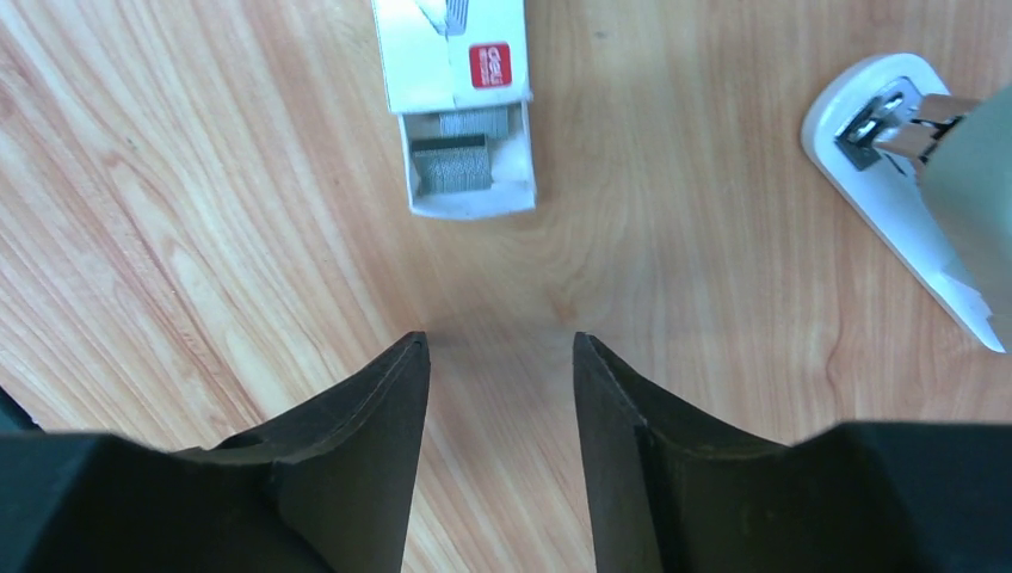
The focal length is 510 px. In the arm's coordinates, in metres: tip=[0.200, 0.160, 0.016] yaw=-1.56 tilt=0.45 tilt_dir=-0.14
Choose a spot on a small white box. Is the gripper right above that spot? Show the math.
Small white box: pixel (451, 41)
Spot straight below the gripper: (479, 335)
Offset right in the picture ≈ -0.003 m
Offset up in the picture ≈ 0.080 m
Picture right, in the arm's axes = (cos(yaw), sin(yaw)) = (cos(-1.56), sin(-1.56)) = (0.011, -1.000)
Picture up, in the arm's axes = (-sin(yaw), cos(yaw)) = (1.000, 0.011)
Move = offset right × picture right + offset up × picture up = -0.003 × (0.011, -1.000) + 0.080 × (1.000, 0.011) = (0.080, 0.004) m
Target = tip + move = (0.200, 0.160) + (0.080, 0.004) = (0.280, 0.164) m
Distance to move = √(0.080² + 0.004²) = 0.080 m
Lined up (within 0.02 m)? 0.080 ≥ 0.02, so no
